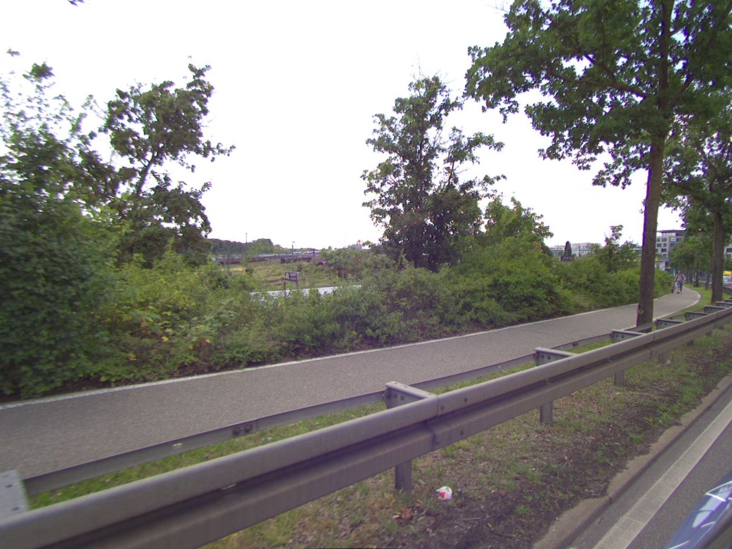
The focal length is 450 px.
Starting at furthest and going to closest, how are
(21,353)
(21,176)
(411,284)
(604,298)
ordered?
1. (604,298)
2. (411,284)
3. (21,176)
4. (21,353)

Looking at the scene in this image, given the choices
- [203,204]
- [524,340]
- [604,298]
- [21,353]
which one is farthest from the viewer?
[604,298]

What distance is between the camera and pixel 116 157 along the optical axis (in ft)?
38.3

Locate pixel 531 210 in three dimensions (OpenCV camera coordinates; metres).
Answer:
(6.32, -2.35, 17.49)

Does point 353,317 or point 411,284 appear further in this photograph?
point 411,284

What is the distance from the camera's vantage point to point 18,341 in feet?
14.1

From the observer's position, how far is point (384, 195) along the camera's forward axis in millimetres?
13648

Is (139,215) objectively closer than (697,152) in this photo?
Yes

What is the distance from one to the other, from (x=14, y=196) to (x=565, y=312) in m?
13.3

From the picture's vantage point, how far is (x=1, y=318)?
4.19 metres

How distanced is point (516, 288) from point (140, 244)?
9.09 metres

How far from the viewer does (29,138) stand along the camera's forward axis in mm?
4646

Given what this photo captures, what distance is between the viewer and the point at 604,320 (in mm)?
12333

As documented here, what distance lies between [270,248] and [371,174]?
6283mm

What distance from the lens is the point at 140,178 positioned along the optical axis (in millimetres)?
11148

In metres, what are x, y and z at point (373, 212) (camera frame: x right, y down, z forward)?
(0.20, -1.54, 11.75)

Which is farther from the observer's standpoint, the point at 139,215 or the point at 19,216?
the point at 139,215

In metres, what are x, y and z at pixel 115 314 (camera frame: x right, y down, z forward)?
(-3.51, 0.53, 6.28)

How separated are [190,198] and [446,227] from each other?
23.6 ft

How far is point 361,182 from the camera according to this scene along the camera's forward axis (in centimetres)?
1367

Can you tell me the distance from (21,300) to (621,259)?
38.5 m

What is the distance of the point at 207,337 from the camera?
5.64 meters

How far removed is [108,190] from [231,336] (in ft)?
23.4
